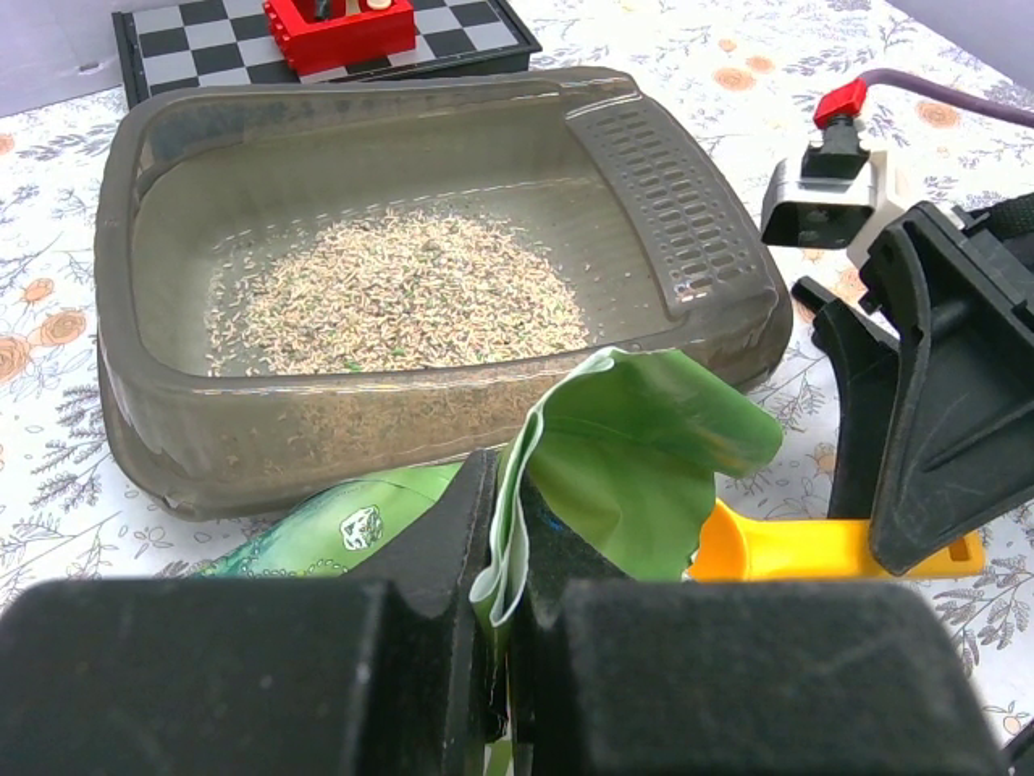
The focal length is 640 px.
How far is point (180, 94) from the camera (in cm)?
34.2
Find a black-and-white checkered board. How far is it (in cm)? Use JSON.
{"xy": [210, 41], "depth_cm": 49.5}
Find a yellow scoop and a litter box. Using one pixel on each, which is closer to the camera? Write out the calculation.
Yellow scoop: at (740, 548), depth ~ 21.1 cm
Litter box: at (676, 290), depth ~ 33.2 cm
Depths: 21.1 < 33.2
Answer: yellow scoop
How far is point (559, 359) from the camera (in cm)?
28.5
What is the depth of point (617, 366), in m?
0.121
